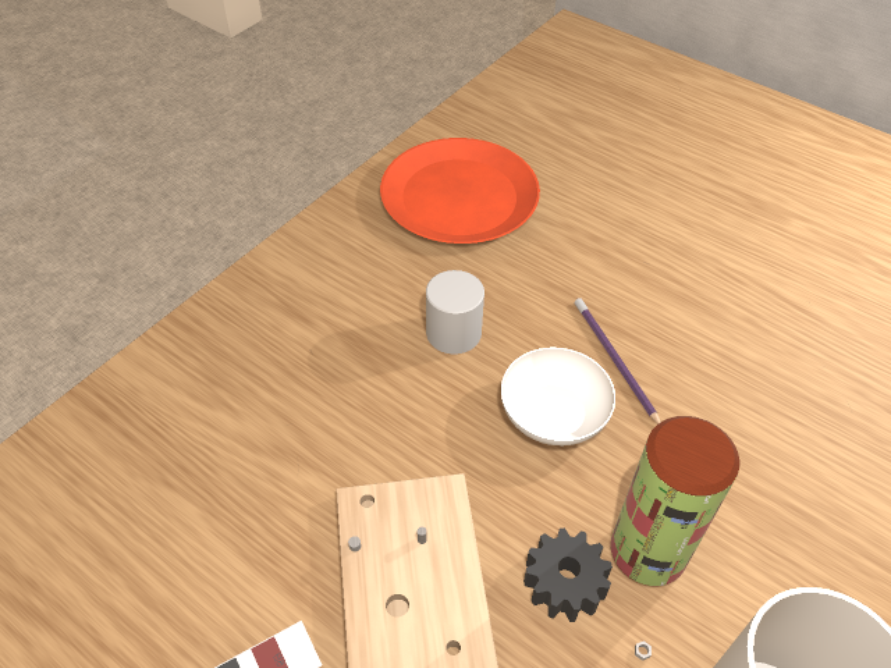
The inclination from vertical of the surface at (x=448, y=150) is 62°.
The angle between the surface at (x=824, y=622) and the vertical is 0°.
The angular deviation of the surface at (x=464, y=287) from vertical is 90°.
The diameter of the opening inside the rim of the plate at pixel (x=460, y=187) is 14.8 centimetres.
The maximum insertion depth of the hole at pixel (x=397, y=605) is 1.0 centimetres.
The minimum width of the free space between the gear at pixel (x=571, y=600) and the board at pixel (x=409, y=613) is 2.8 centimetres.
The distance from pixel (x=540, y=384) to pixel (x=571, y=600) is 18.4 centimetres.
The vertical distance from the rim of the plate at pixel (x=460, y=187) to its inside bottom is 1.0 centimetres.
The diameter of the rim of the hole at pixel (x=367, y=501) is 1.1 centimetres.
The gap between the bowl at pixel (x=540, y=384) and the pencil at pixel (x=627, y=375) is 2.8 centimetres.
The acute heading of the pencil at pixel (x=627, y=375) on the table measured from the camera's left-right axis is 68°.
